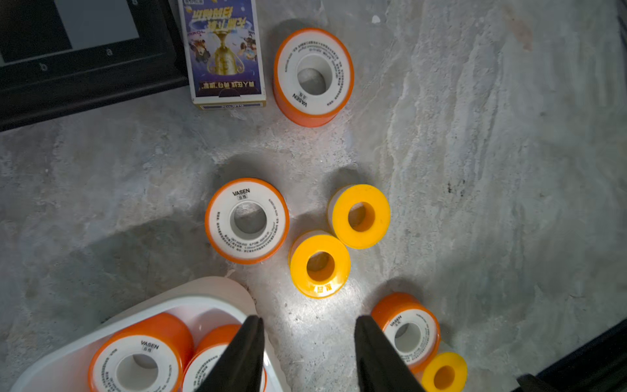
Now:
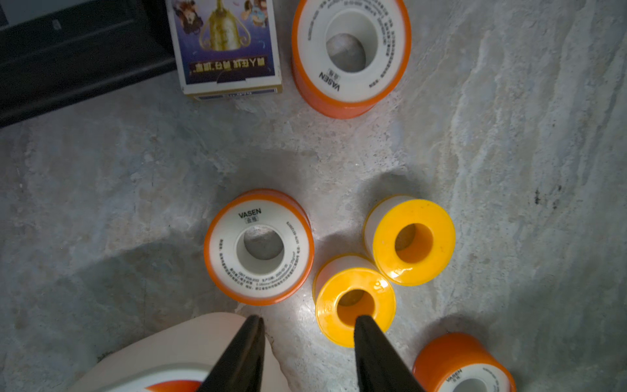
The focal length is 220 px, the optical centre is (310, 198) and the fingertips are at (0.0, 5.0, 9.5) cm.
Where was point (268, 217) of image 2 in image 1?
[255, 195]
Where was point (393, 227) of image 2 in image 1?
[346, 204]
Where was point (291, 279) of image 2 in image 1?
[272, 243]
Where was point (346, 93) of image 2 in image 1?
[312, 108]
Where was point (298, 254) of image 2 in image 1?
[277, 224]
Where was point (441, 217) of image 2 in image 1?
[380, 197]
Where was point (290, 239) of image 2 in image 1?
[271, 212]
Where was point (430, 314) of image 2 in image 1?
[379, 277]
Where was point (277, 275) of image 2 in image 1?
[261, 240]
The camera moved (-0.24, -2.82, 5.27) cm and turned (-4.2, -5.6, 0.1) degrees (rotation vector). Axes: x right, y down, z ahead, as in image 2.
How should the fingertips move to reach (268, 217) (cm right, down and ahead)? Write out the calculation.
Same point in image 1: (255, 195)
Lens distortion: small
With the camera's turn undone = (255, 195) rotated by (4.2, 5.6, -0.1) degrees = (277, 179)
Shift in y = 179 - 217 = -38 px
Pixels from centre = 179 - 198 = -19 px
Depth = (focal length × move down - pixels from centre × move ahead) / shift = (220 × (-2.82) - (-19) × 5.27) / (-38) = (-620.4 - (-100.13)) / (-38) = -520.27 / (-38) = 13.7 cm
Right of the camera = (x - centre x) × depth / focal length = (268 - 310) × 13.7 / 220 = -2.6 cm
Down from the camera = (y - centre y) × depth / focal length = (217 - 198) × 13.7 / 220 = 1.2 cm
From the fingertips = (right, down, depth) - fingertips = (-2.6, 1.2, 13.7) - (0.0, 5.0, 9.5) = (-2.6, -3.8, 4.2) cm
Between the fingers? no
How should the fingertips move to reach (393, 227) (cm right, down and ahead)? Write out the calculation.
Same point in image 1: (346, 204)
Lens distortion: small
With the camera's turn undone = (346, 204) rotated by (4.2, 5.6, -0.1) degrees = (369, 188)
Shift in y = 188 - 227 = -39 px
Pixels from centre = 188 - 198 = -10 px
Depth = (focal length × move down - pixels from centre × move ahead) / shift = (220 × (-2.82) - (-10) × 5.27) / (-39) = (-620.4 - (-52.7)) / (-39) = -567.7 / (-39) = 14.6 cm
Right of the camera = (x - centre x) × depth / focal length = (393 - 310) × 14.6 / 220 = 5.5 cm
Down from the camera = (y - centre y) × depth / focal length = (227 - 198) × 14.6 / 220 = 1.9 cm
From the fingertips = (right, down, depth) - fingertips = (5.5, 1.9, 14.6) - (0.0, 5.0, 9.5) = (5.5, -3.1, 5.1) cm
Between the fingers? no
